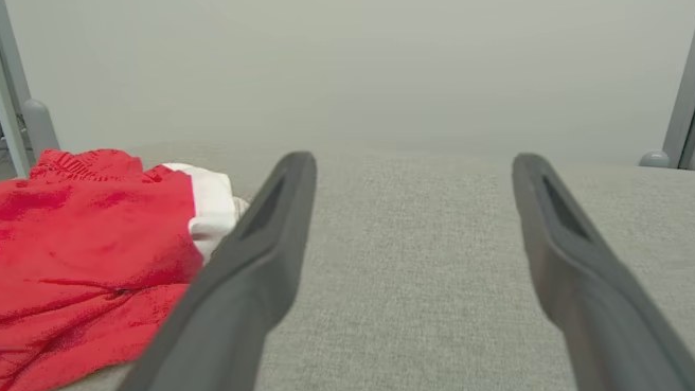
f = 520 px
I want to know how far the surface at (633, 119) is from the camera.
About 66.3 centimeters from the camera.

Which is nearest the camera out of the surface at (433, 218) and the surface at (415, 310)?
Closer: the surface at (415, 310)

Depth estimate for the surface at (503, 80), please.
That's 68.1 centimeters.

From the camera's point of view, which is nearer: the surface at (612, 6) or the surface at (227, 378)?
The surface at (227, 378) is closest.

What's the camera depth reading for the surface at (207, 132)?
85.1 centimeters, roughly.

